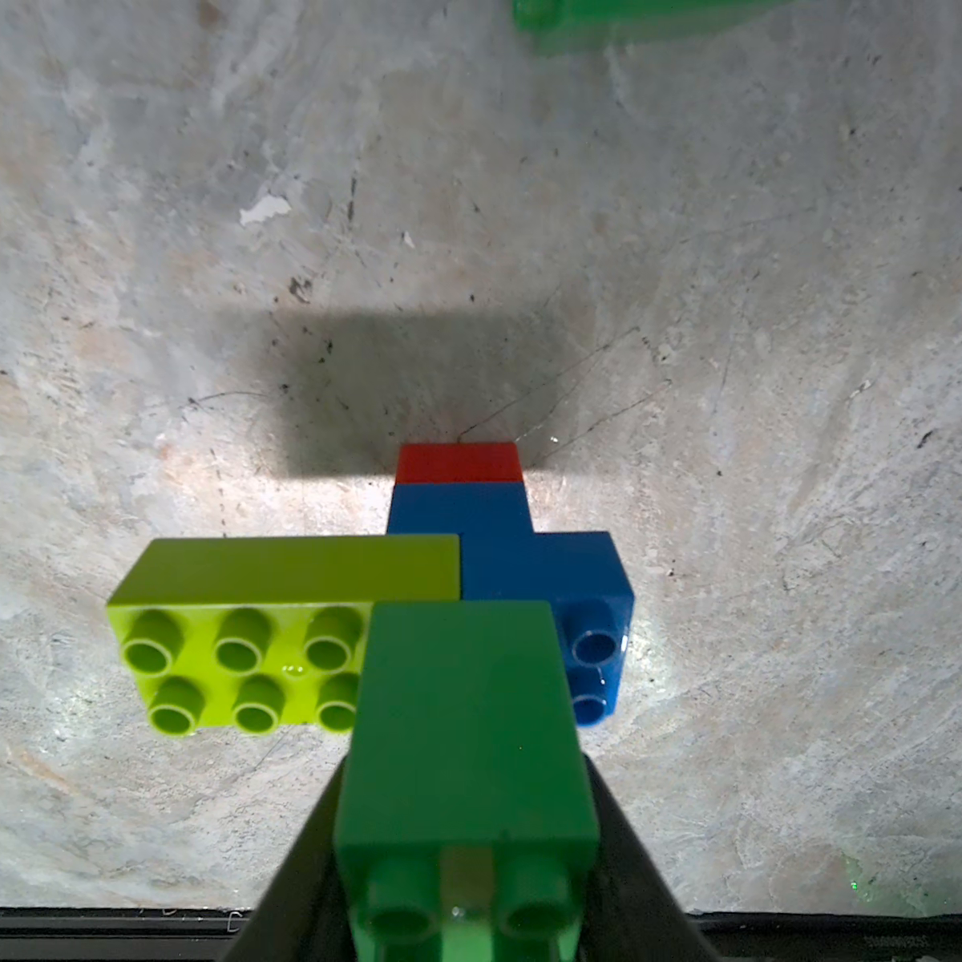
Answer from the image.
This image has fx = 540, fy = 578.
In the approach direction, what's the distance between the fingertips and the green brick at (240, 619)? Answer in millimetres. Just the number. 12
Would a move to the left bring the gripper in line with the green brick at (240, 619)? Yes
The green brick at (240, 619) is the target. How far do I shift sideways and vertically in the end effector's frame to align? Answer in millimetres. 38 left; 24 up
